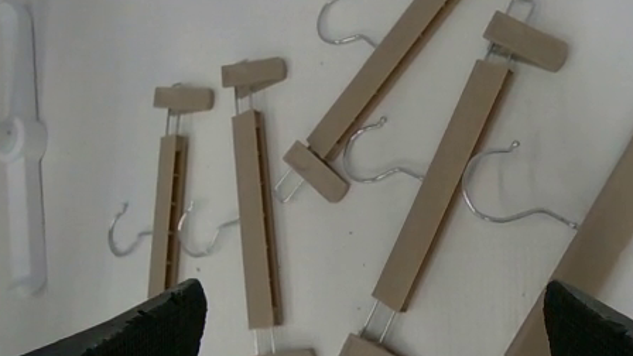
Fingers open to 50mm. Is the wooden bar located at (490, 79) narrow enough for them? Answer: yes
Which way does the wooden bar located at (490, 79) need to move, left or right, to be horizontally centred in the photo? Answer: left
